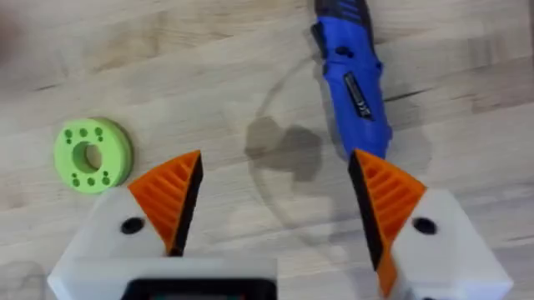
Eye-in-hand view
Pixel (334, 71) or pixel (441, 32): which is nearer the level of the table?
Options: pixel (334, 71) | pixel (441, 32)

pixel (441, 32)

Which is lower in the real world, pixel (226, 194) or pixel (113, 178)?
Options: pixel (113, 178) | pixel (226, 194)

pixel (226, 194)

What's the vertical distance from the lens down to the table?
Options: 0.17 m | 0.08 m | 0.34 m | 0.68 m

0.34 m

